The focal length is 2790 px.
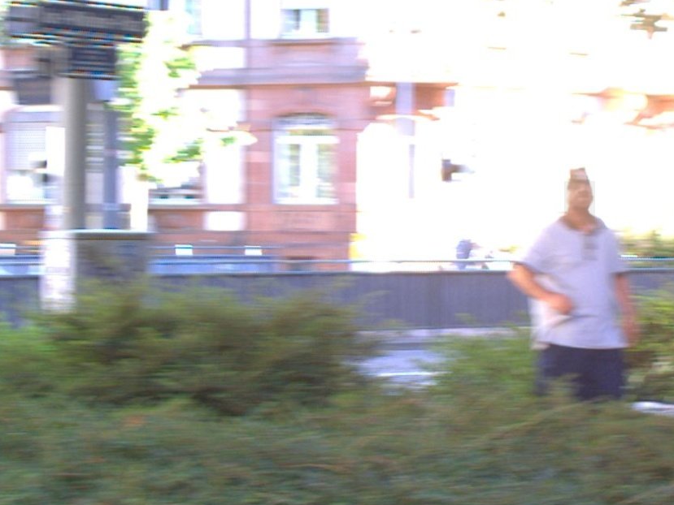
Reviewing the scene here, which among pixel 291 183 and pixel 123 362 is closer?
pixel 123 362

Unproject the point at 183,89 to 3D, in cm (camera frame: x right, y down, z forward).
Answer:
(-325, -342, 5869)

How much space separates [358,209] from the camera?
62.8 metres

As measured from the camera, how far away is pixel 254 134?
6013 centimetres

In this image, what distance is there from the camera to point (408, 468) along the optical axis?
396 inches

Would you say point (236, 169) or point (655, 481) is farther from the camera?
point (236, 169)

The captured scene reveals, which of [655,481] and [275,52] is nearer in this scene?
[655,481]

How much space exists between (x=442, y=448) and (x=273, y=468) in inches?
26.4

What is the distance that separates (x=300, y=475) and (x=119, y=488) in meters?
0.64

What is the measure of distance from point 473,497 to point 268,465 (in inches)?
37.4

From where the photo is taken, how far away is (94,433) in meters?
10.9

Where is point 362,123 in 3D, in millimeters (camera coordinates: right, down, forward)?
(562, -2897, 62598)

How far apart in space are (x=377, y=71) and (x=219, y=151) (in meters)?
4.56

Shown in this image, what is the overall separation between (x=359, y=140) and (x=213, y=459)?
172 feet

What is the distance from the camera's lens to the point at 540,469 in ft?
34.4

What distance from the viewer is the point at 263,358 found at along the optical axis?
13.4 metres

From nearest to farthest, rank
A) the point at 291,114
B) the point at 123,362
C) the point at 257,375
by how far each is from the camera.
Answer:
the point at 257,375, the point at 123,362, the point at 291,114

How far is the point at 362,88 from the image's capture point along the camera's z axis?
62664mm

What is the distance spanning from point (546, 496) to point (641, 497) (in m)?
0.46

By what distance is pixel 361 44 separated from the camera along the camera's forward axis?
6259cm

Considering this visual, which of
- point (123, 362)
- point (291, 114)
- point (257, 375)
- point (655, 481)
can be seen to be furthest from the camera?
point (291, 114)

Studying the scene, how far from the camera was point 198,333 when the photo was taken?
1388 cm

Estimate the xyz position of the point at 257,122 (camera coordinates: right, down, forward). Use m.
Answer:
(-1.83, -2.97, 63.76)
